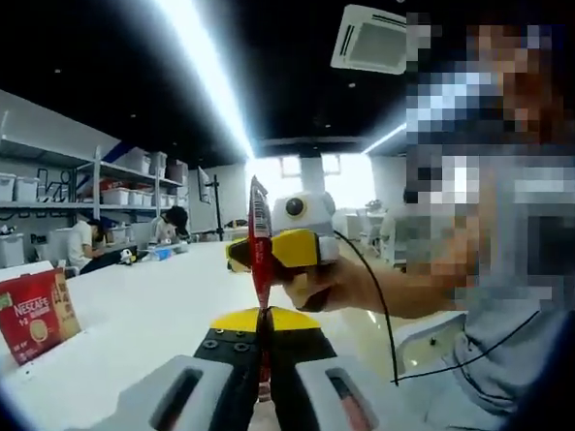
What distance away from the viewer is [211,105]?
2.55 m

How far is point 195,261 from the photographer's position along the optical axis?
1081 mm

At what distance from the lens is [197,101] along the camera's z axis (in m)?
2.35

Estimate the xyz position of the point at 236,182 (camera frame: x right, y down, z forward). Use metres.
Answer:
(-1.317, -0.850, 5.105)

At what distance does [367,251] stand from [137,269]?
3.89 metres

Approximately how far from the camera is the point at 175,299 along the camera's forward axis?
53.5 cm

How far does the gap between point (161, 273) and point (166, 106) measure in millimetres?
2574

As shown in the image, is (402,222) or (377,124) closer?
(402,222)

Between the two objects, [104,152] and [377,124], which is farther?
[377,124]

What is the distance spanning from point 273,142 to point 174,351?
4819mm

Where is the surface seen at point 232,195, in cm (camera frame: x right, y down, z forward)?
(-140.7, -52.1, 507.5)

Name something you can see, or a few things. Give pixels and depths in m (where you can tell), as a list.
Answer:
- red Nescafe box (34, 309)
- red coffee pouch (259, 271): 0.118 m
- white tabletop (143, 319): 0.381 m

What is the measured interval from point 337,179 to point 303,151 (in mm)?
1156

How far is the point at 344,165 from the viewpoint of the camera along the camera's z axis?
5.22m

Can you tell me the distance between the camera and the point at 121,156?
267.3 cm

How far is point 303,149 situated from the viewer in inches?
205.70

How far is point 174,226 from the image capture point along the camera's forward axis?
2.21m

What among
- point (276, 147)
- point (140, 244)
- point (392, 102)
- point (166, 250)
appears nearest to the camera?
point (166, 250)
